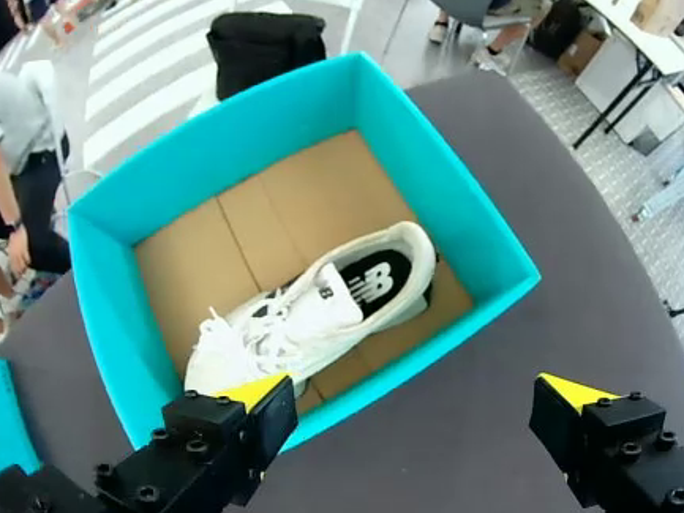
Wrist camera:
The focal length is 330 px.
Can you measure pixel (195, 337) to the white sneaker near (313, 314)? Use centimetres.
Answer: 18.5
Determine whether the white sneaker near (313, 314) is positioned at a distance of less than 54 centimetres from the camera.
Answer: yep
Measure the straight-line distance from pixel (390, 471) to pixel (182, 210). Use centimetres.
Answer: 40.0
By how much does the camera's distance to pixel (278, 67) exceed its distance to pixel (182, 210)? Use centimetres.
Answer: 37.3
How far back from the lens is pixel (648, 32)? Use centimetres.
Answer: 72.0
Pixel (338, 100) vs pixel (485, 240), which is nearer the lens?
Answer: pixel (485, 240)
